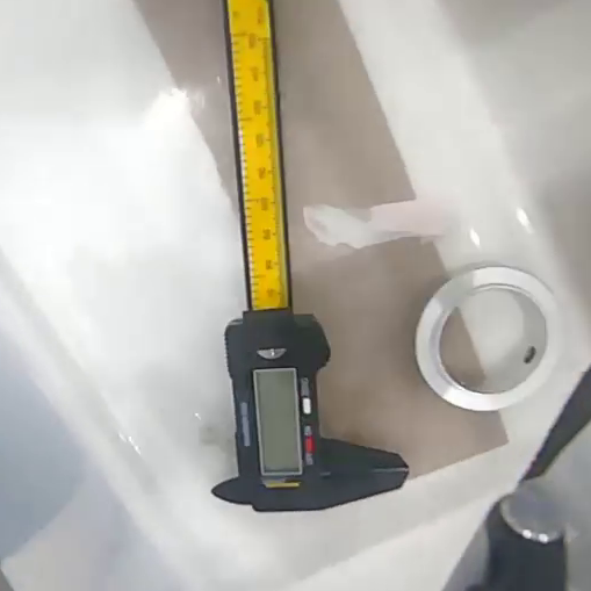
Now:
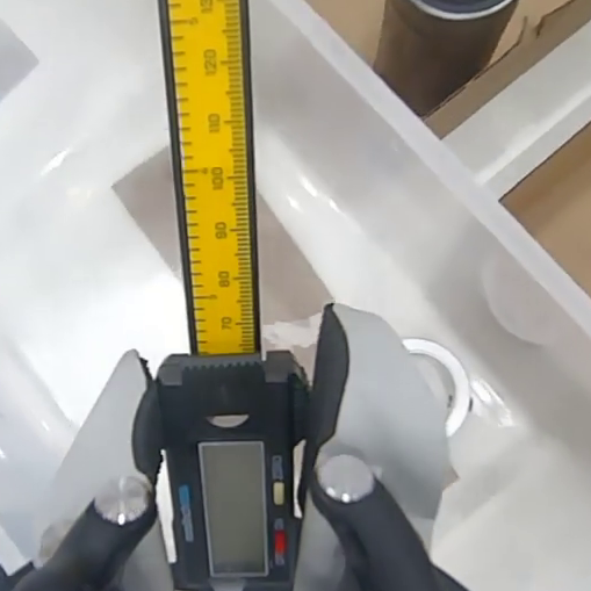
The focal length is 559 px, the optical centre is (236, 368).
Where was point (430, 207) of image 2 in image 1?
out of view
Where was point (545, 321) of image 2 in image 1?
out of view
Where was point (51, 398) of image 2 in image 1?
out of view
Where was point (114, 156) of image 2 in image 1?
out of view
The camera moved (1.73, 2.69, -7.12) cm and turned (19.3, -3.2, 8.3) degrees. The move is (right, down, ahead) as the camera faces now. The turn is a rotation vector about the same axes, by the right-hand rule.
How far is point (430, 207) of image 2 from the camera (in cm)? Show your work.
Same point in image 1: out of view, so can't triangulate
Estimated depth ≈ 19.2 cm
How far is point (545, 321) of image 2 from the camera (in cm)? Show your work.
Same point in image 1: out of view, so can't triangulate
Estimated depth ≈ 18.0 cm
